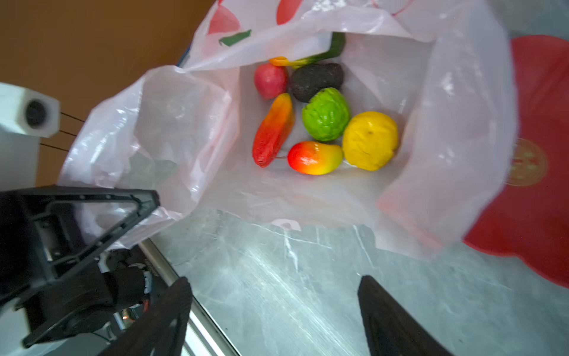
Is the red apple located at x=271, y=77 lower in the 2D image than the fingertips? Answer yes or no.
No.
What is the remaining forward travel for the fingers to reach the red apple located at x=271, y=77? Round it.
30 cm along the approach axis.
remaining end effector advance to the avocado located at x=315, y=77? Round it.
Around 28 cm forward.
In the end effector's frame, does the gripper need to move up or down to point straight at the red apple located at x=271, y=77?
Move the gripper up.
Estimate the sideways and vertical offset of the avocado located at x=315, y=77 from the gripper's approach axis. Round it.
Move the gripper 6 cm to the right and 7 cm up.
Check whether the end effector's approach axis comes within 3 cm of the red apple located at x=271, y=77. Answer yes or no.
no
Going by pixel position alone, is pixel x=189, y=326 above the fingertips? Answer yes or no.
No.
